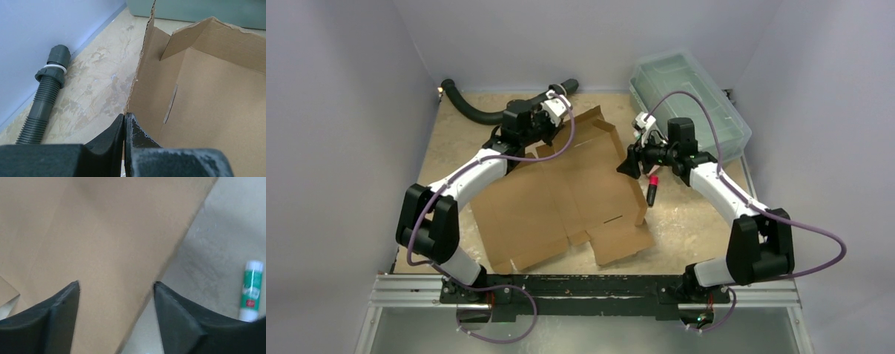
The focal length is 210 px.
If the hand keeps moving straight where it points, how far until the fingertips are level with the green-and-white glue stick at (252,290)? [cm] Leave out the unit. 4.4
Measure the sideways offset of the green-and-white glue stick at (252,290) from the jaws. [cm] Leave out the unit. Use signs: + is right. 16.2
